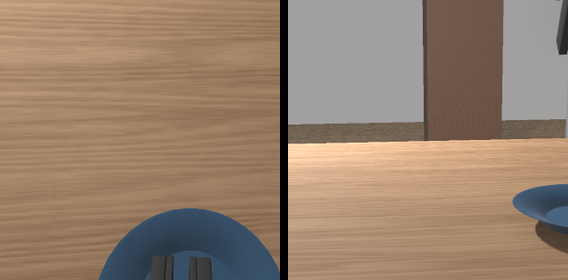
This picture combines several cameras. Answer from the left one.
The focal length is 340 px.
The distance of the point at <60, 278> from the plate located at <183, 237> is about 9.9cm.
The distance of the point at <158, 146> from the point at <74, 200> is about 8.4cm.
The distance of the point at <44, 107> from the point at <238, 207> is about 19.4cm.
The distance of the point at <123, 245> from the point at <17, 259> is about 8.4cm.
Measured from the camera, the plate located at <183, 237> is 26.5cm away.
